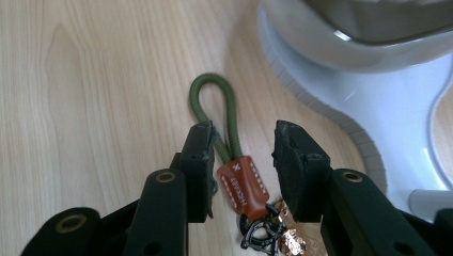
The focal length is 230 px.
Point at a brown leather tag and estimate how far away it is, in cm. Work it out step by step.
Pixel: (239, 178)
Edges: (231, 162), (258, 217)
Apparent span = sqrt((258 - 231)**2 + (217 - 162)**2) = 61 px
Physical span ~ 3.8 cm
Distance from the camera = focal length * physical span / apparent span = 230 * 3.8 / 61 = 14.3 cm
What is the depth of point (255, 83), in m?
0.17
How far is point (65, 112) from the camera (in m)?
0.15
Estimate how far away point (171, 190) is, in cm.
6.3
